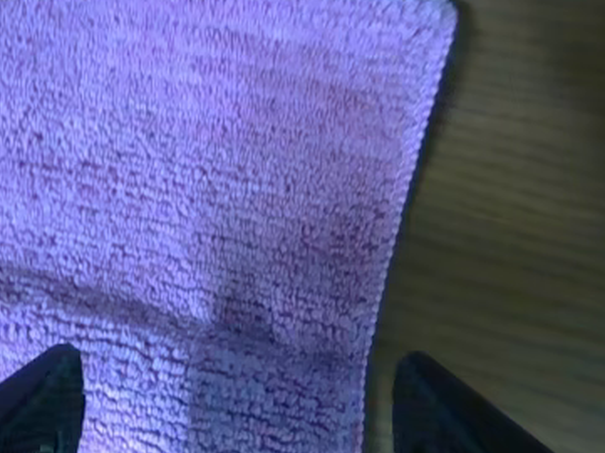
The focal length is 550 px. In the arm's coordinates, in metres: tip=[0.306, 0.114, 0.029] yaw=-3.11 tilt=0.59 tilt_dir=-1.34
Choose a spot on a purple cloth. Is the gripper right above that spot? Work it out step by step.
Purple cloth: at (67, 101)
Spot straight below the gripper: (257, 359)
Error right in the picture ≈ -0.052 m
Error up in the picture ≈ 0.067 m
Picture right, in the arm's axes = (cos(yaw), sin(yaw)) = (cos(-3.11), sin(-3.11)) = (-1.000, -0.032)
Picture up, in the arm's axes = (-sin(yaw), cos(yaw)) = (0.032, -1.000)
Move = error right · picture right + error up · picture up = -0.052 · (-1.000, -0.032) + 0.067 · (0.032, -1.000) = (0.054, -0.065) m
New position = tip + move = (0.306, 0.114) + (0.054, -0.065) = (0.360, 0.049) m
Distance to move = √(0.054² + (-0.065)²) = 0.085 m
Lined up (within 0.02 m)? 0.085 ≥ 0.02, so no
